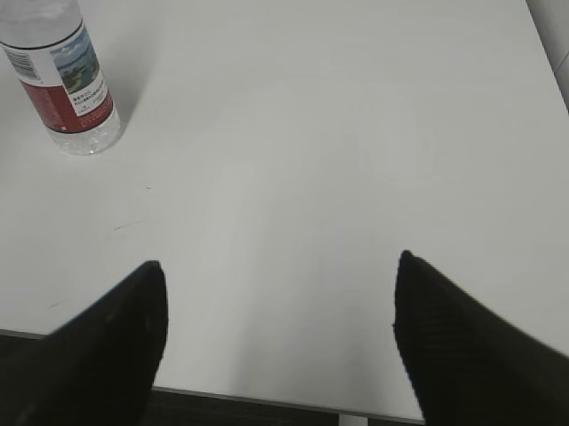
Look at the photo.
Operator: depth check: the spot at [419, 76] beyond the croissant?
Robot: I don't see the croissant anywhere in the frame.
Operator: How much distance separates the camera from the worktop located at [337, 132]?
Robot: 45.9 cm
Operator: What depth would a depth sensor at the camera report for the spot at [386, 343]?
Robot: 33.4 cm
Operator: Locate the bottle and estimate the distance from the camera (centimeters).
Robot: [67, 83], 35.3 cm
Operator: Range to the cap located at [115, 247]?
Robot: I can't tell, because I don't see any cap.
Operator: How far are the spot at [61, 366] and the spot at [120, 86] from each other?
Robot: 45.7 cm
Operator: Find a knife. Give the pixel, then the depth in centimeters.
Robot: I can't find the knife in this picture.
